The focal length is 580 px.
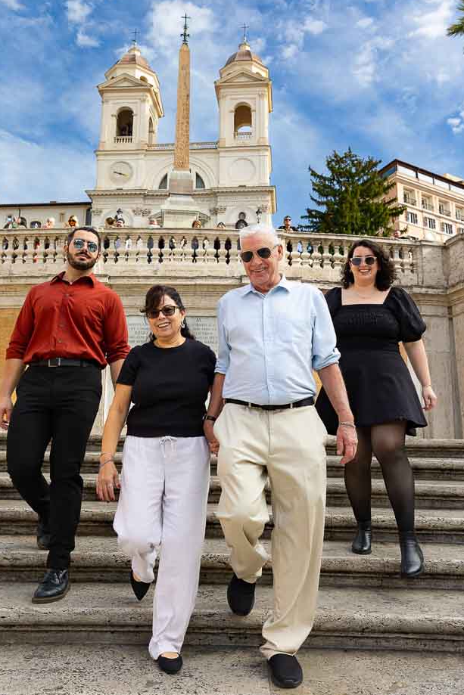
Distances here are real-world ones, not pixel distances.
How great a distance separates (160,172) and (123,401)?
151ft

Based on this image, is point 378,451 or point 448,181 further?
point 448,181

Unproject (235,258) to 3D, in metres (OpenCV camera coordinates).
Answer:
(0.05, -1.61, 10.39)

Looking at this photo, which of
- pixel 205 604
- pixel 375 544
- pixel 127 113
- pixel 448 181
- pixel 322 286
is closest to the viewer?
pixel 205 604

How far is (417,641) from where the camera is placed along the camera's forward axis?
283 centimetres

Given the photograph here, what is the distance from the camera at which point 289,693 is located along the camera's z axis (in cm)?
239

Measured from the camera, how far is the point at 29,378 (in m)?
3.33

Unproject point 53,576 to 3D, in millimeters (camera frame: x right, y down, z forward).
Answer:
(-924, 1182, 3103)

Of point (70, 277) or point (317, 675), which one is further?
point (70, 277)

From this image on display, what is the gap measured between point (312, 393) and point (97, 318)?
147cm

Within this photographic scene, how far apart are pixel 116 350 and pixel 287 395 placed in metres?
1.36

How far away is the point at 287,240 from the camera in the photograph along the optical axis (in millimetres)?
10802

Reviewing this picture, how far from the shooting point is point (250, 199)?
44.9 metres

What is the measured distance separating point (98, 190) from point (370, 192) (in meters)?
24.6

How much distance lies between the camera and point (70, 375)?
331 cm

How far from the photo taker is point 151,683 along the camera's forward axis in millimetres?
2468

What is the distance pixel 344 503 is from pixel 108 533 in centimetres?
178

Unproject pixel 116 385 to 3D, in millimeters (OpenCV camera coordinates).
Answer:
(-587, 189, 2978)

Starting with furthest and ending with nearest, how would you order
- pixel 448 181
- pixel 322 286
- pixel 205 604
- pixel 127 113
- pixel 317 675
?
pixel 448 181 → pixel 127 113 → pixel 322 286 → pixel 205 604 → pixel 317 675

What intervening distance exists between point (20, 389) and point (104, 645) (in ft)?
4.56

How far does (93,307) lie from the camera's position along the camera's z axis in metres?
3.49

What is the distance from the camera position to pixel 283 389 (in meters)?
2.64

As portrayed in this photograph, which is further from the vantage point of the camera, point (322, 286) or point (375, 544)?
point (322, 286)
